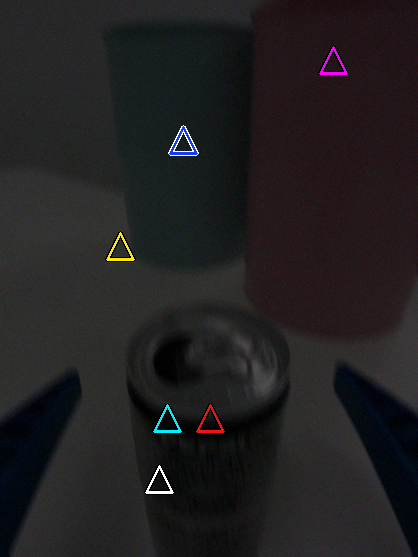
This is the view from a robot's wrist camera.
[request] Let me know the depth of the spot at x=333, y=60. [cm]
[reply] 18.6 cm
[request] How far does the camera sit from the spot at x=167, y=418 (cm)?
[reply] 9.2 cm
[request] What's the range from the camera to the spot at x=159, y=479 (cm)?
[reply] 10.9 cm
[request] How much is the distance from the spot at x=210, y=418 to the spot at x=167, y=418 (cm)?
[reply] 1.2 cm
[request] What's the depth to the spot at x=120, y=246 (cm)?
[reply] 42.8 cm
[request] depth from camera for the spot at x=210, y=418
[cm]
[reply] 8.9 cm
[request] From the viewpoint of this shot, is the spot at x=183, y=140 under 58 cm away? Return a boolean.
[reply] true
